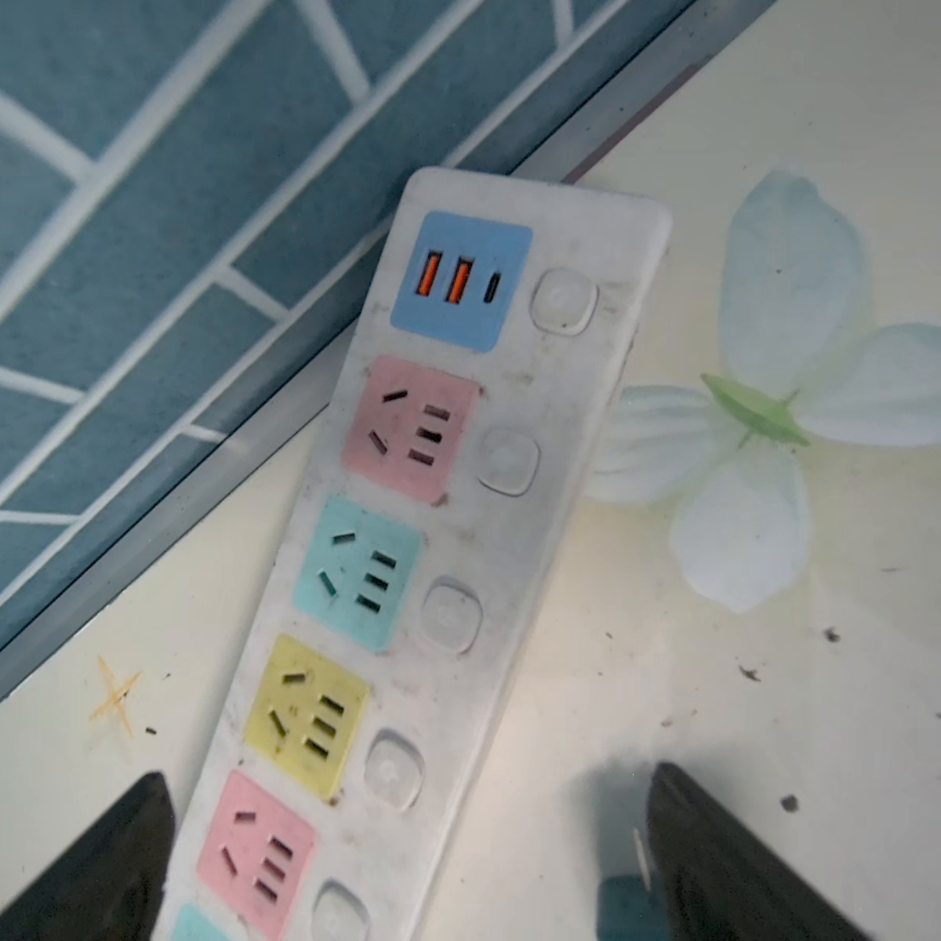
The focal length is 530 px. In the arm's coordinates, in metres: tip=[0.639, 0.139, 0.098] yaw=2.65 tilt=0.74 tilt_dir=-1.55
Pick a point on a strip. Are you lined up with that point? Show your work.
Strip: pixel (419, 554)
Where the gripper would land if lowered straight down: (476, 725)
Gap right in the image ≈ -0.014 m
Gap up in the image ≈ 0.043 m
Image right, in the arm's axes = (cos(yaw), sin(yaw)) = (cos(2.65), sin(2.65)) = (-0.882, 0.472)
Image up, in the arm's axes = (-sin(yaw), cos(yaw)) = (-0.472, -0.882)
Move = gap right × image right + gap up × image up = -0.014 × (-0.882, 0.472) + 0.043 × (-0.472, -0.882) = (-0.008, -0.045) m
Target = tip + move = (0.639, 0.139) + (-0.008, -0.045) = (0.631, 0.094) m
Distance to move = √((-0.008)² + (-0.045)²) = 0.046 m
Lined up (within 0.02 m)? 0.046 ≥ 0.02, so no
